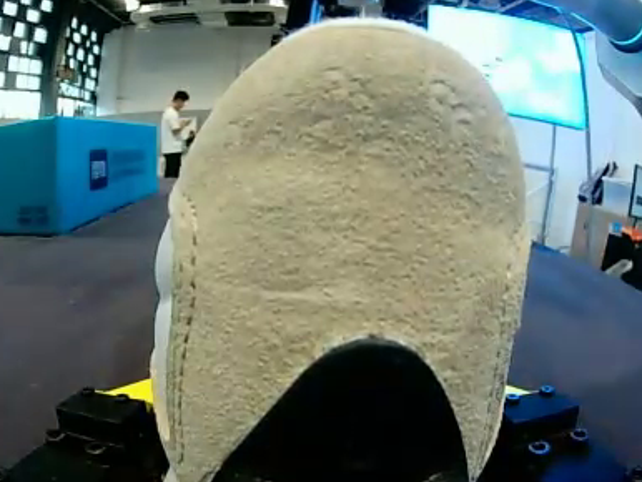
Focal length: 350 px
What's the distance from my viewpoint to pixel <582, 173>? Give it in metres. About 2.48 meters.
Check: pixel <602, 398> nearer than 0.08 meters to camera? No.
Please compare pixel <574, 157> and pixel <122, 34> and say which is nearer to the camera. Pixel <574, 157>.
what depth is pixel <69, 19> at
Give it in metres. About 4.21 meters.
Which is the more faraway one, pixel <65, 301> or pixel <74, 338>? Pixel <65, 301>.
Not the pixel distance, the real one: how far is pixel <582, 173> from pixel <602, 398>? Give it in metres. About 3.30 meters.
